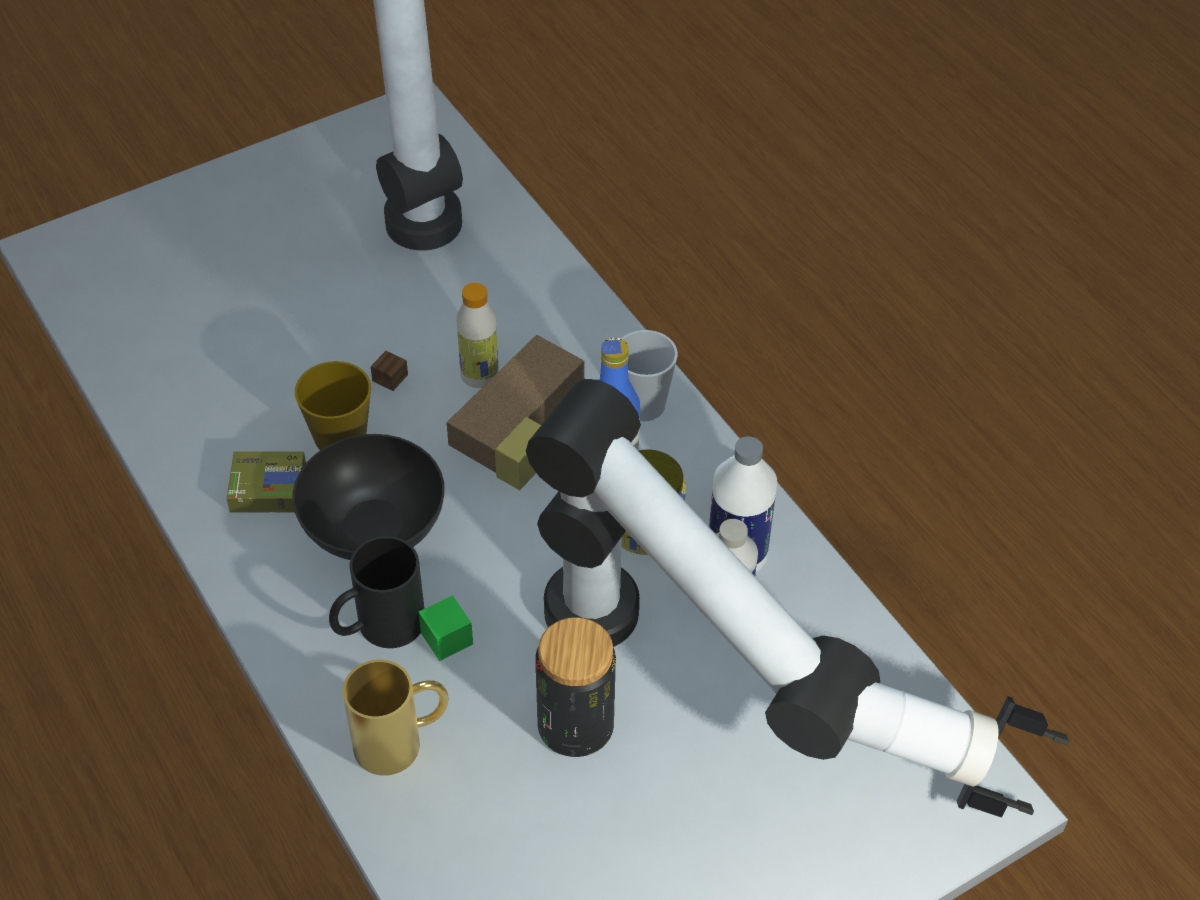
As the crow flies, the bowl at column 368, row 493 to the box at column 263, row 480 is twelve centimetres.
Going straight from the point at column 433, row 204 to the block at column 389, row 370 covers twenty-seven centimetres.
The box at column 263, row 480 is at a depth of two hundred fourteen centimetres.
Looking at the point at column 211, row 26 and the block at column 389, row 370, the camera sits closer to the block at column 389, row 370.
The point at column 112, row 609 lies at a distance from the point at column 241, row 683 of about twenty-six centimetres.
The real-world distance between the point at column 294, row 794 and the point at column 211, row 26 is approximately one hundred eighty-five centimetres.
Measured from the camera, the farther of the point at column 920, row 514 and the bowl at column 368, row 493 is the point at column 920, row 514.
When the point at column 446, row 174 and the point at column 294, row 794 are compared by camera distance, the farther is the point at column 294, row 794.
